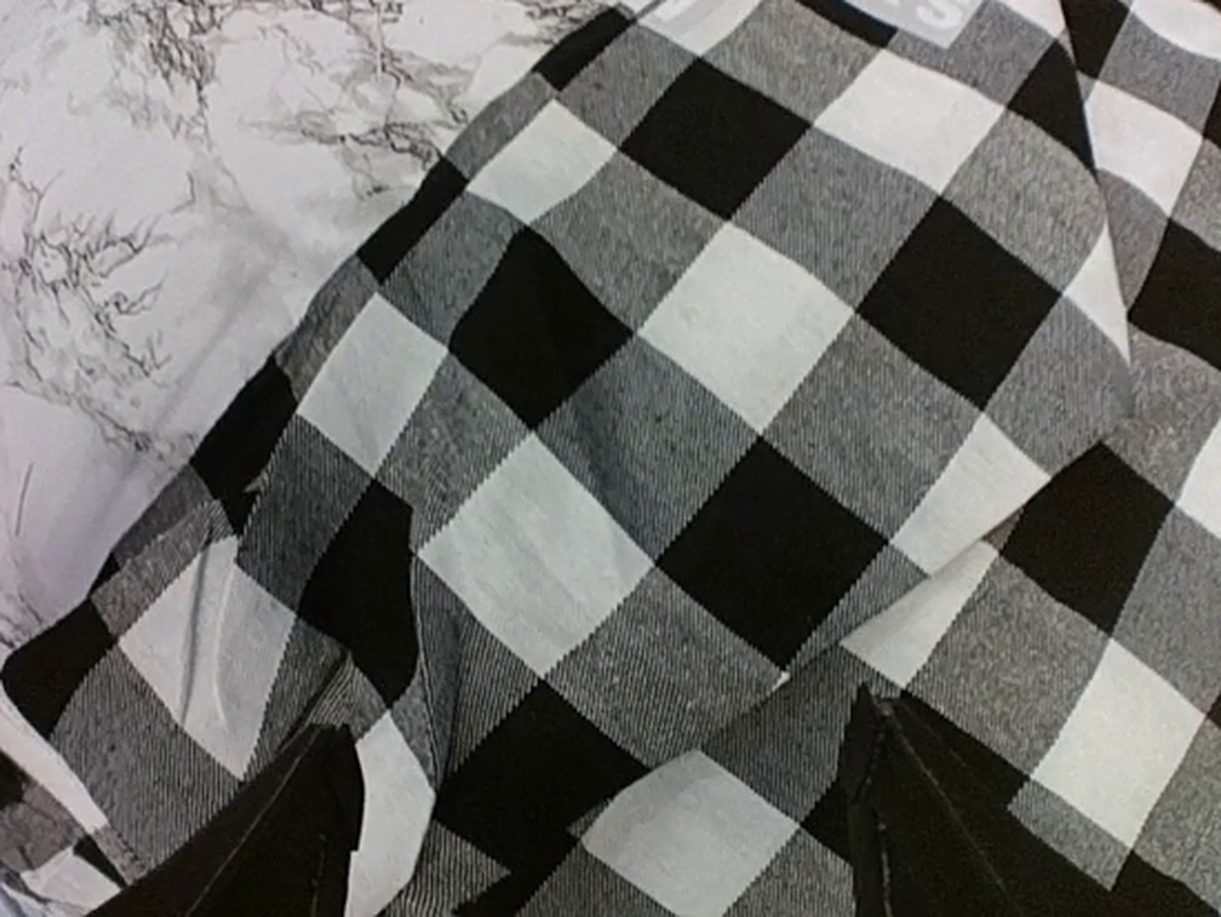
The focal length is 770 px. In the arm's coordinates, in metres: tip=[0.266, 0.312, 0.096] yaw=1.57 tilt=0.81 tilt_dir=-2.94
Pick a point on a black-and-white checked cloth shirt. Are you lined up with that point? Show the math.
Black-and-white checked cloth shirt: pixel (820, 349)
Where the gripper would land if lowered vertically: (646, 715)
Gap right in the picture ≈ 0.043 m
Gap up in the picture ≈ 0.077 m
Picture right, in the arm's axes = (cos(yaw), sin(yaw)) = (cos(1.57), sin(1.57)) = (0.001, 1.000)
Picture up, in the arm's axes = (-sin(yaw), cos(yaw)) = (-1.000, 0.001)
Move = gap right × picture right + gap up × picture up = 0.043 × (0.001, 1.000) + 0.077 × (-1.000, 0.001) = (-0.077, 0.043) m
New position = tip + move = (0.266, 0.312) + (-0.077, 0.043) = (0.189, 0.355) m
Length of the move = √((-0.077)² + 0.043²) = 0.088 m
Lined up (within 0.02 m)? 0.088 ≥ 0.02, so no
